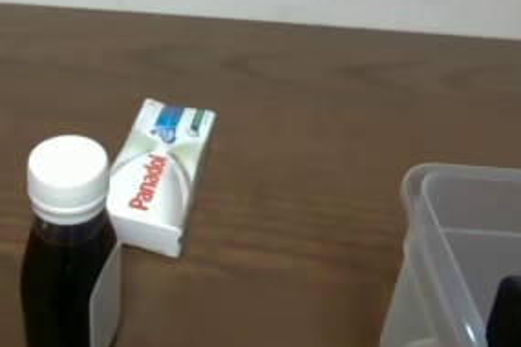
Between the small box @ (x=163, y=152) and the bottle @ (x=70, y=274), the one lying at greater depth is the small box.
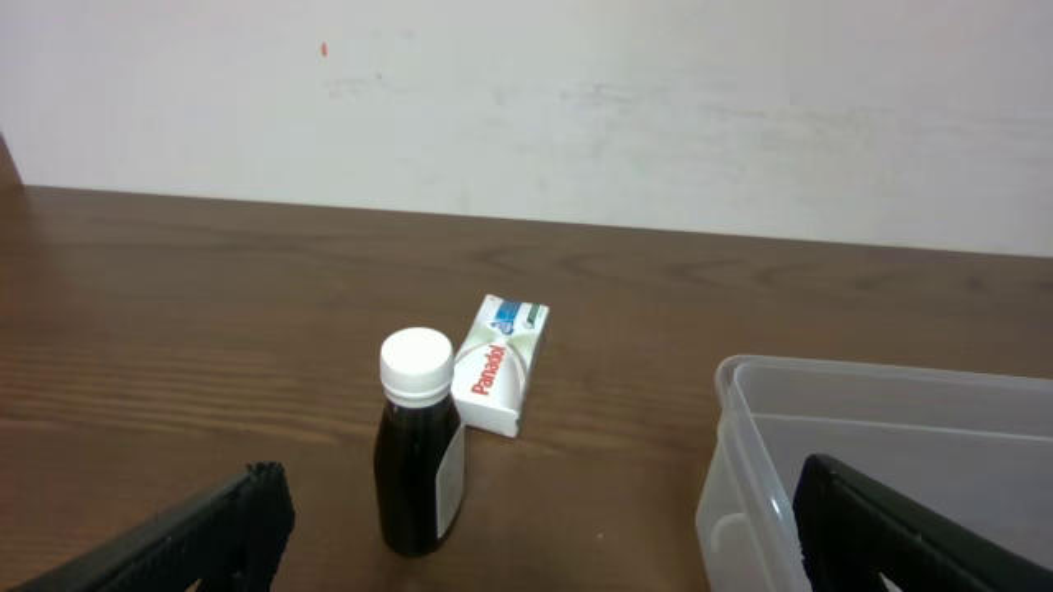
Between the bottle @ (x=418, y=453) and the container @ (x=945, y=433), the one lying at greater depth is the container.
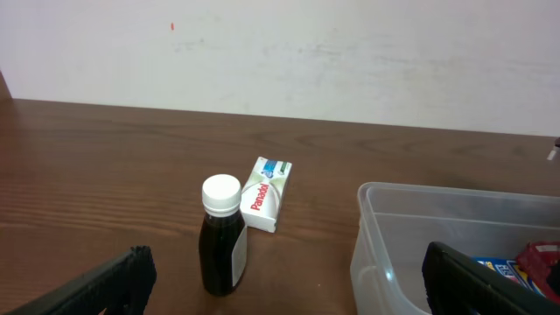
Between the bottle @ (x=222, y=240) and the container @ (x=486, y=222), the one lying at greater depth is the container.
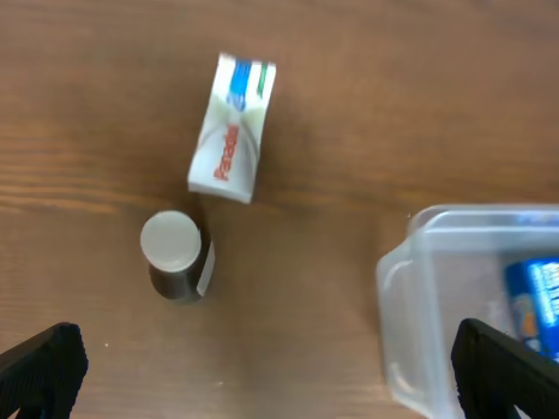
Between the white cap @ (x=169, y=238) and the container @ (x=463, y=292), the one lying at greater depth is the container.
